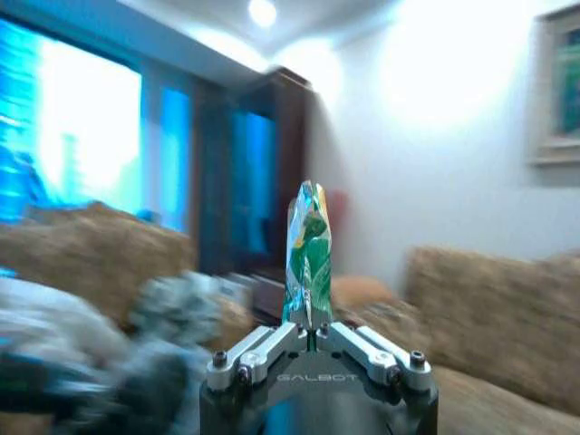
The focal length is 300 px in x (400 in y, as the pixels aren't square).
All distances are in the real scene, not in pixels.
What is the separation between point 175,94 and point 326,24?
2077 mm

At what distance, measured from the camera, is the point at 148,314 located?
4.778ft

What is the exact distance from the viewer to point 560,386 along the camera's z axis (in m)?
1.370

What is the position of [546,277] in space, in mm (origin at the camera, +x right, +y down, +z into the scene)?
(1307, 218, 1505)

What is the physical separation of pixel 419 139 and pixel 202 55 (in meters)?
2.382

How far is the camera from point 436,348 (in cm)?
173.6

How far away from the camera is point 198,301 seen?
1.448 meters

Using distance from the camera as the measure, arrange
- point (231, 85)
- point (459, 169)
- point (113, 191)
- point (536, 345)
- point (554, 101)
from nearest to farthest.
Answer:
point (536, 345)
point (554, 101)
point (459, 169)
point (113, 191)
point (231, 85)

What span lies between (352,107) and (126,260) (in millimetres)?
2011

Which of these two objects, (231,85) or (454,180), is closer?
(454,180)

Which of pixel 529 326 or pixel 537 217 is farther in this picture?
pixel 537 217

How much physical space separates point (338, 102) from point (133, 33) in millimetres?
2141

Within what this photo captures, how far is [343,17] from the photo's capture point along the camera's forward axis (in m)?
2.710

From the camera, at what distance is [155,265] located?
1700 millimetres

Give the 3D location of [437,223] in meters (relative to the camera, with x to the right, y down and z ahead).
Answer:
(1.038, 0.010, 2.118)

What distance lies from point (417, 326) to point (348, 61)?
183.3 cm

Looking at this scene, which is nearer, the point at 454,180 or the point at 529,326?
the point at 529,326

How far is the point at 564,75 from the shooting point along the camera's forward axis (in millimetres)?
1658

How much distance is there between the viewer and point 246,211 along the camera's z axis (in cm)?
304.0

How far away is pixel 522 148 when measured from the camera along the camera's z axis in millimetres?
1789

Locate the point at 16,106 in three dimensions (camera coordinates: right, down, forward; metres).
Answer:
(-2.729, -0.848, 2.873)

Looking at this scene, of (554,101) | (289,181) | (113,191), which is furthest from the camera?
(113,191)

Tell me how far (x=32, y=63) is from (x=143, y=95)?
1016 millimetres
